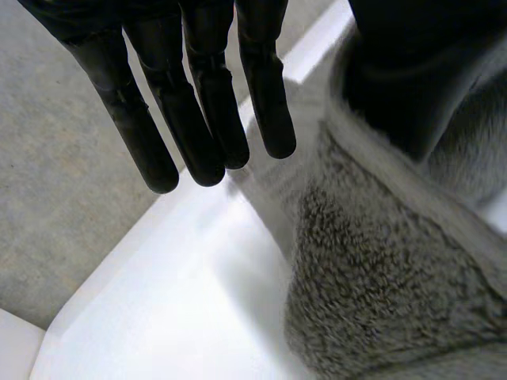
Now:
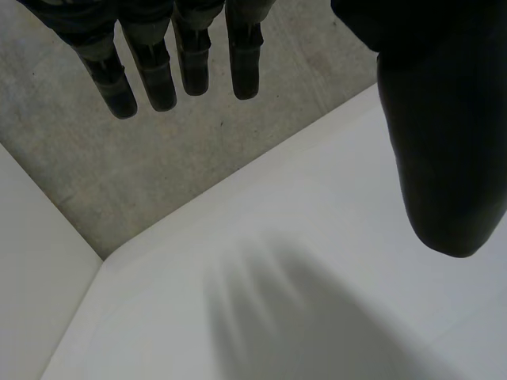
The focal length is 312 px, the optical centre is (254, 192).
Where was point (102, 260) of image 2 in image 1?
[44, 329]
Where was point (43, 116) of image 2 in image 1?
out of view
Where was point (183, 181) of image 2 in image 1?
[111, 216]
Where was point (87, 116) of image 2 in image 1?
out of view
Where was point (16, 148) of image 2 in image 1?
out of view
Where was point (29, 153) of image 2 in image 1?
out of view
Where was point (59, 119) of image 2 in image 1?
out of view
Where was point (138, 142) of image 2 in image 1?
[46, 189]
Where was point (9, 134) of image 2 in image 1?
out of view
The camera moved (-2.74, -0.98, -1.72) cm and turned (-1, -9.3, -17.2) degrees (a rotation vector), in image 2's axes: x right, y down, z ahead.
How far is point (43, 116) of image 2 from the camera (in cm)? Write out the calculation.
In image 1: out of view, so can't triangulate
Estimated depth ≈ 56.5 cm
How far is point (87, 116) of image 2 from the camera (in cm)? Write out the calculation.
In image 1: out of view, so can't triangulate
Estimated depth ≈ 58.1 cm
